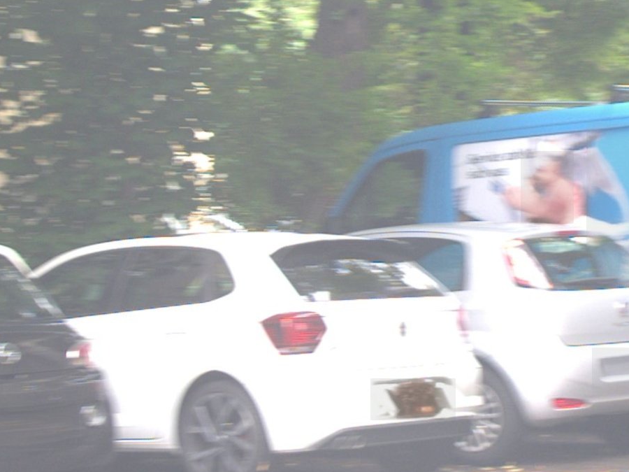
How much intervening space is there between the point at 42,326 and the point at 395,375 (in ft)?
6.96

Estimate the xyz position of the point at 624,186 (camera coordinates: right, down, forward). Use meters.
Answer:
(2.12, -0.34, 16.40)

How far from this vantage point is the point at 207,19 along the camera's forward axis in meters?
20.1

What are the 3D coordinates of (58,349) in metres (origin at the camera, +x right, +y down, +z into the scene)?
(-1.26, 0.56, 11.82)

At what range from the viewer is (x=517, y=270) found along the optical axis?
1452 centimetres

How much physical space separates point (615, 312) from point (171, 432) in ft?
9.57

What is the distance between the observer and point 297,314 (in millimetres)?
12760

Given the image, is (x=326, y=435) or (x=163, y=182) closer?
(x=326, y=435)

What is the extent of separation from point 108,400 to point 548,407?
10.7 feet

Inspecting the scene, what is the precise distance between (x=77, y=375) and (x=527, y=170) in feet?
19.5

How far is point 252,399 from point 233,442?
279 mm

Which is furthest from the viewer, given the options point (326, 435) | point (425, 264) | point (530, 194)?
point (530, 194)

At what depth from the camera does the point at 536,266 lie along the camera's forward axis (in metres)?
14.5

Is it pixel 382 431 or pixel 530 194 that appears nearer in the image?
pixel 382 431

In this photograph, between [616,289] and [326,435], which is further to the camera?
[616,289]

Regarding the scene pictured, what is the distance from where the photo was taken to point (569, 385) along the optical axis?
46.4 feet

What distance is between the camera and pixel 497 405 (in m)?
13.7

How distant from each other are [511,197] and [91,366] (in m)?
5.75

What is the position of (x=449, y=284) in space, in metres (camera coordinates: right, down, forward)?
(0.78, 0.28, 13.73)

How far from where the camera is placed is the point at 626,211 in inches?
643

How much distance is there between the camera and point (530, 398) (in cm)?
1415

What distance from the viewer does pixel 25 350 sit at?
11649 millimetres

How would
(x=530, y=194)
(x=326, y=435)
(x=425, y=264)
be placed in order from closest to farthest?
(x=326, y=435) < (x=425, y=264) < (x=530, y=194)
